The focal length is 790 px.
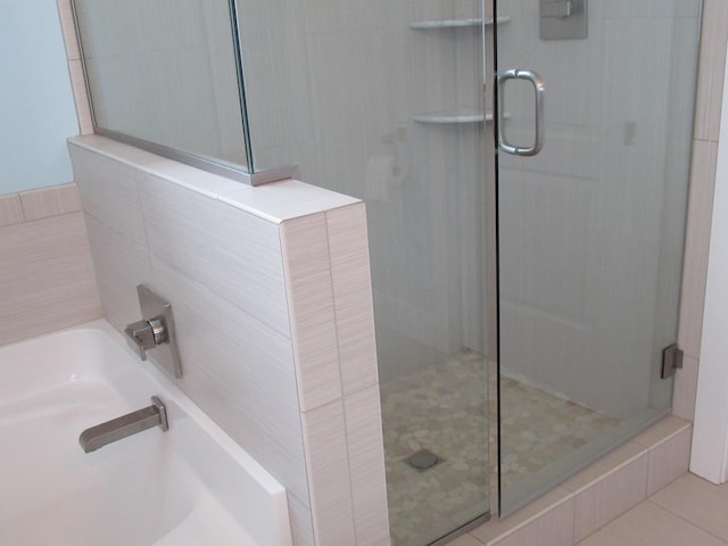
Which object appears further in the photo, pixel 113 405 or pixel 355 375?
pixel 113 405

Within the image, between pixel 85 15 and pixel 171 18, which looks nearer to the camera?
pixel 171 18

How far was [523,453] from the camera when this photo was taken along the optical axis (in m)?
1.81

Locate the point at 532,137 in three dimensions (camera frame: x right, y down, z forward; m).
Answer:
(0.35, -0.28, 1.64)

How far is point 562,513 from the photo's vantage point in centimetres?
178

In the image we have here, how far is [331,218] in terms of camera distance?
1.15 metres

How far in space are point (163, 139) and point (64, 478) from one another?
2.60ft

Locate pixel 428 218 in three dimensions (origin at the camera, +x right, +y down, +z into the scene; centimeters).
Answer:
(14, -11, 167)

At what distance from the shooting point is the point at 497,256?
5.46 ft

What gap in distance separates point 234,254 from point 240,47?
33cm

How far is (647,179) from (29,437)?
1.58 meters

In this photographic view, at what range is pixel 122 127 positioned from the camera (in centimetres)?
178

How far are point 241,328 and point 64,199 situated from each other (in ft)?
2.79

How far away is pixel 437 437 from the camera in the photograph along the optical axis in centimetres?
168

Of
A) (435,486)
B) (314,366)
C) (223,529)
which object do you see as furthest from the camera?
(435,486)

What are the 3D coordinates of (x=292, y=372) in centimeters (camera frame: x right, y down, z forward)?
(-11, 15, 119)

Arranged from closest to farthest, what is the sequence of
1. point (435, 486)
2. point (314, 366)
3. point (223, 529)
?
1. point (314, 366)
2. point (223, 529)
3. point (435, 486)

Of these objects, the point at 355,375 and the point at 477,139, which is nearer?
the point at 355,375

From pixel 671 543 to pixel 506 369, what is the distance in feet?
1.88

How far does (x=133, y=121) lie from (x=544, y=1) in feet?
2.97

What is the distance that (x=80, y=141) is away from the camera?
6.07 ft

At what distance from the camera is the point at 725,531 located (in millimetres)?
1824

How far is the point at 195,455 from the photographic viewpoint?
5.12ft
